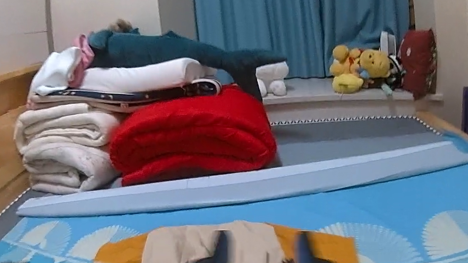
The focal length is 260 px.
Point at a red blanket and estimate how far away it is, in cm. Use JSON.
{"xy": [212, 134], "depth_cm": 77.0}
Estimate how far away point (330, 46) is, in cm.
173.8
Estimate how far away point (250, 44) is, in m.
1.77
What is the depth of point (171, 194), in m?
0.75
